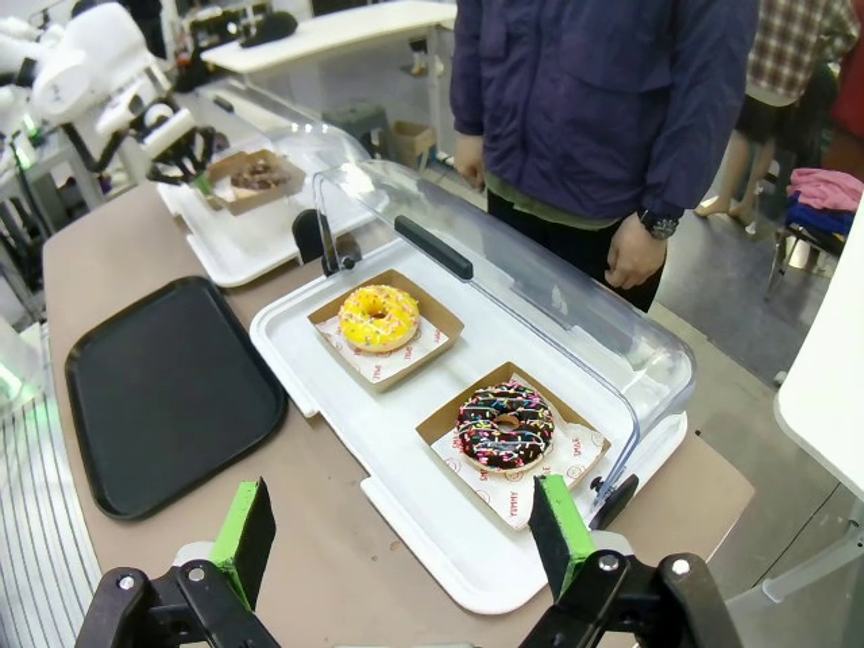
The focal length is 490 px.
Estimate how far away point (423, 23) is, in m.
1.49
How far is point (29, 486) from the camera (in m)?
0.55
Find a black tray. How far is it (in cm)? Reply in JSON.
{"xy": [176, 394], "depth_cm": 56.8}
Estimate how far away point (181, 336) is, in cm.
63.3
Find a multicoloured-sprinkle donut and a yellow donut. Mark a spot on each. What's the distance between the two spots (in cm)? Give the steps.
Multicoloured-sprinkle donut: at (505, 425), depth ≈ 46.7 cm
Yellow donut: at (380, 316), depth ≈ 58.9 cm
Offset in the image plane ≈ 17.2 cm
Depth offset = 58.9 − 46.7 = 12.2 cm
Total distance = √(offset in the image plane² + depth offset²) = √(17.2² + 12.2²) = 21.1 cm
